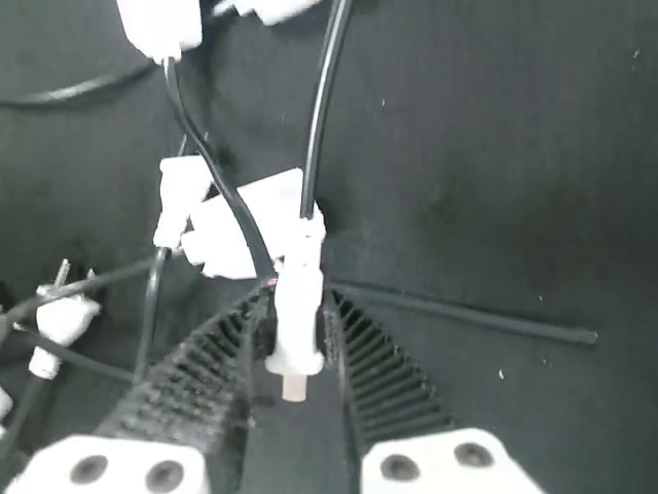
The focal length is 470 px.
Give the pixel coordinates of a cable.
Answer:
[223,186]

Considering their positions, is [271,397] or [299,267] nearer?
[299,267]

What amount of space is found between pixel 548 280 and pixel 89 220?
0.205 metres

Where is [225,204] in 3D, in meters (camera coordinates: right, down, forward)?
(-0.040, -0.015, 0.191)

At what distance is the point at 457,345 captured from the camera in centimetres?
20.4

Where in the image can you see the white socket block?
[239, 240]

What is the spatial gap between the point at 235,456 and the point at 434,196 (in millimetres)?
145

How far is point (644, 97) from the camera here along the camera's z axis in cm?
19.6

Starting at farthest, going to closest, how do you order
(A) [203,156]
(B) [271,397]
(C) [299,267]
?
(B) [271,397] → (A) [203,156] → (C) [299,267]

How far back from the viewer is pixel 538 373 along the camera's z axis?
0.662 ft

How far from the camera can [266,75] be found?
0.208m

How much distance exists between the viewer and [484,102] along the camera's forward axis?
0.660 feet

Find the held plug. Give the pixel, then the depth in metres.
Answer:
[295, 310], 0.124 metres

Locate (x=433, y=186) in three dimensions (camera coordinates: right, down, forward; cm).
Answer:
(4.8, -2.3, 20.3)

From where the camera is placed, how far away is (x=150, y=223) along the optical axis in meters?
0.213

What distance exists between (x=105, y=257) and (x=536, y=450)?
209mm

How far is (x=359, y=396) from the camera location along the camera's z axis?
0.091m

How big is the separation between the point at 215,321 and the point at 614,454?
0.617 feet

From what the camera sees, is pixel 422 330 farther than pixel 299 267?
Yes

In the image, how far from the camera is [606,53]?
0.647 feet
